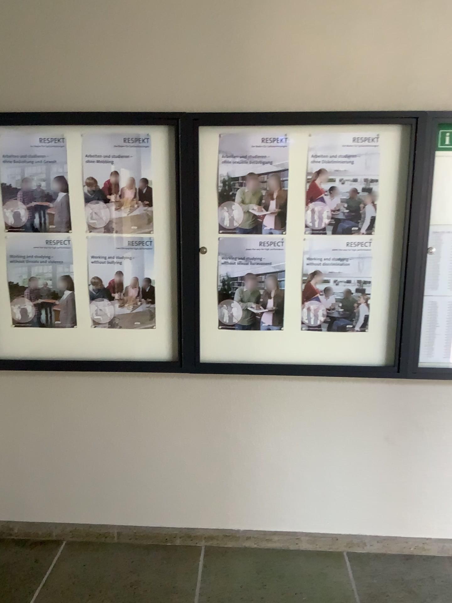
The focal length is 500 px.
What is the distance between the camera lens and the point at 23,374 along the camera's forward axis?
236 centimetres

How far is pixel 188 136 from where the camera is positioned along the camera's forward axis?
6.90 feet

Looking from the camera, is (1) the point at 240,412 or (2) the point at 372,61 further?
(1) the point at 240,412

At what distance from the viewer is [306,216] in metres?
2.16

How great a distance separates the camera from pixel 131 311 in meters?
2.27

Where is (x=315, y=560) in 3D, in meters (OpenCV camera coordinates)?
(0.42, 1.22, 2.31)

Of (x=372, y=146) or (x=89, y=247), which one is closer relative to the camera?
(x=372, y=146)

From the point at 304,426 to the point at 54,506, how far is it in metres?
1.29

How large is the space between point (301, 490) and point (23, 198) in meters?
1.86

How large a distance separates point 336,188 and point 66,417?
163cm

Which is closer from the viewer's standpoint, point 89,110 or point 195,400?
point 89,110

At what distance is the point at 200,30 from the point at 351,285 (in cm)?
124

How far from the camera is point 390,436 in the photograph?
2322 mm

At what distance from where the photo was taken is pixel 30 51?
6.88 feet

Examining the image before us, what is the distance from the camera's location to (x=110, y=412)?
7.78ft

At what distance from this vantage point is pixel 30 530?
8.07 feet

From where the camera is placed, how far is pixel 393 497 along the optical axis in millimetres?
2377

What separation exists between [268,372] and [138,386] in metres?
0.61

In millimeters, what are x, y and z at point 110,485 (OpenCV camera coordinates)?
(-557, 926, 2434)

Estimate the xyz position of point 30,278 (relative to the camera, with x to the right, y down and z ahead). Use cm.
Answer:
(-88, -8, 227)

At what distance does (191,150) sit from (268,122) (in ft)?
1.12
